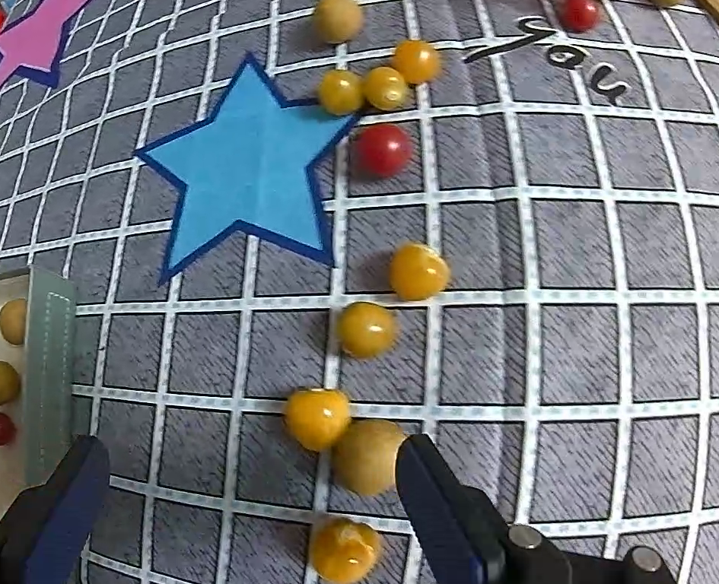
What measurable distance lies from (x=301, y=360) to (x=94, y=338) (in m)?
0.11

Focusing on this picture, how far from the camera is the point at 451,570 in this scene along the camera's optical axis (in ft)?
0.25

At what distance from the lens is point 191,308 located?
20.2cm

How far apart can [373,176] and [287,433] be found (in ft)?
0.37

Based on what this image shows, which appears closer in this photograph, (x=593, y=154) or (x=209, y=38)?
(x=593, y=154)

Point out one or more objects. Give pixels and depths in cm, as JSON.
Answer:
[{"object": "grid-patterned cloth", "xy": [606, 335], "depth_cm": 16.3}, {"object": "orange tomato", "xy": [318, 417], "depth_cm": 15.8}, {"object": "tan fruit", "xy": [370, 457], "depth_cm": 14.9}]

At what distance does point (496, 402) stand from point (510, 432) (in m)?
0.01

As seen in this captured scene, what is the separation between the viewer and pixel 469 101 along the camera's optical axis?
20.0 cm

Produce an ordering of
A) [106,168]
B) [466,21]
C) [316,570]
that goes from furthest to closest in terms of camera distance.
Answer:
1. [106,168]
2. [466,21]
3. [316,570]

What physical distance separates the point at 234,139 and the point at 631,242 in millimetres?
190

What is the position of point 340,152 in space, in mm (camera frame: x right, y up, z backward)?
(-7, 63, -207)

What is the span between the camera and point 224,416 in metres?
0.18

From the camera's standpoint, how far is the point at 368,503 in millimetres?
164

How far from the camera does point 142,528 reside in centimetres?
17.6

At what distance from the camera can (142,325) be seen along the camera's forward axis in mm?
204

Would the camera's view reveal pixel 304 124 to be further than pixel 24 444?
Yes

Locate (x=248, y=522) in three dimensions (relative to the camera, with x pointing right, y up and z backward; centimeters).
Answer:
(-4.2, -9.4, -17.0)

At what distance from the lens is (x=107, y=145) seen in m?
0.24
